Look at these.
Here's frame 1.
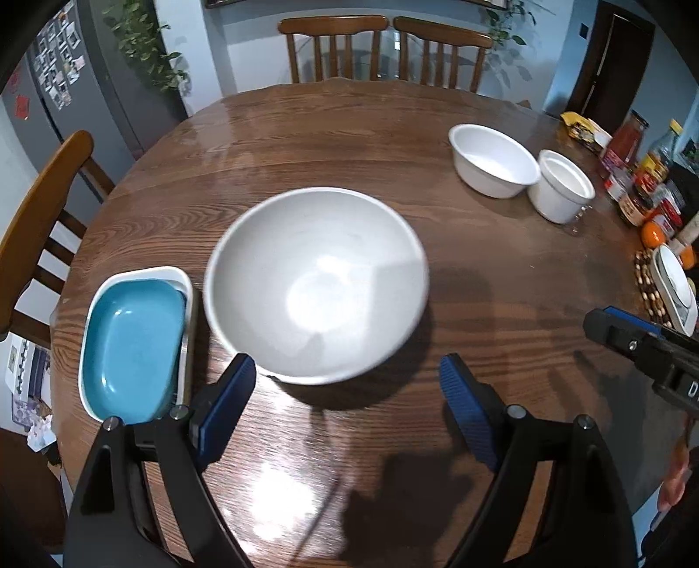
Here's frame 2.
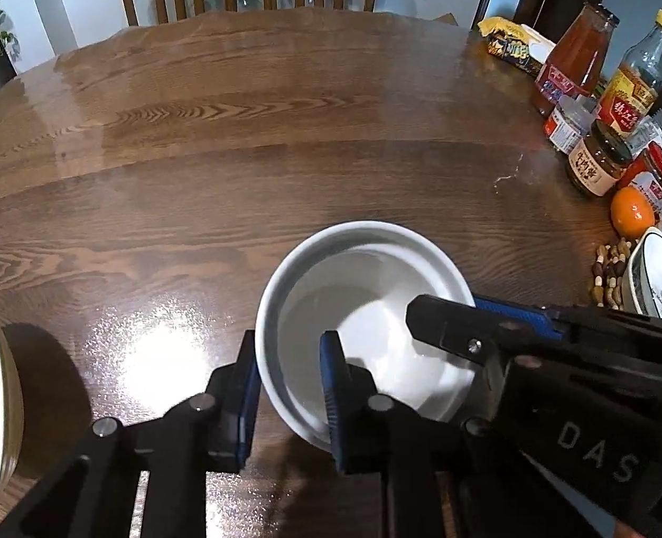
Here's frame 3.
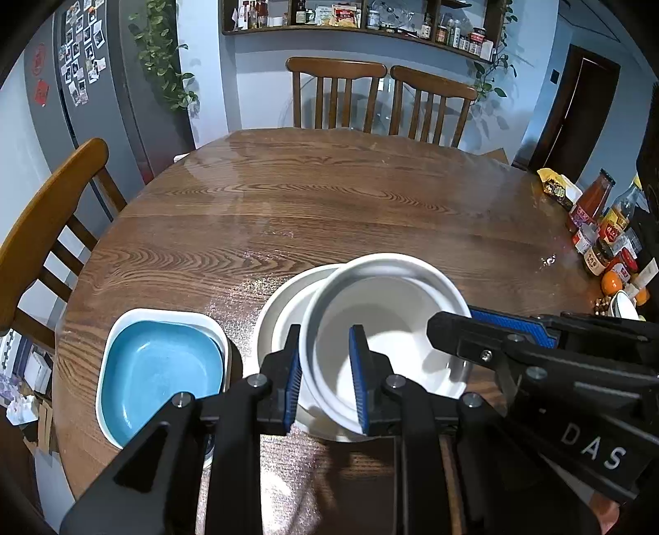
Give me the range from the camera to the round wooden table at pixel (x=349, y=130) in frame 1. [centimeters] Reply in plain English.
The scene depth at the round wooden table at pixel (x=349, y=130) in frame 1 is 34.2 cm.

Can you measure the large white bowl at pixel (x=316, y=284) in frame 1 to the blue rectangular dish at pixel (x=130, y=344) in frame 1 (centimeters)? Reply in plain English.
The vector from the large white bowl at pixel (x=316, y=284) in frame 1 to the blue rectangular dish at pixel (x=130, y=344) in frame 1 has a length of 18.5 cm.

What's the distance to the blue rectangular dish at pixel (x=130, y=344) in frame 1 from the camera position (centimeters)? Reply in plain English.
From where the picture was taken, the blue rectangular dish at pixel (x=130, y=344) in frame 1 is about 17.8 cm away.

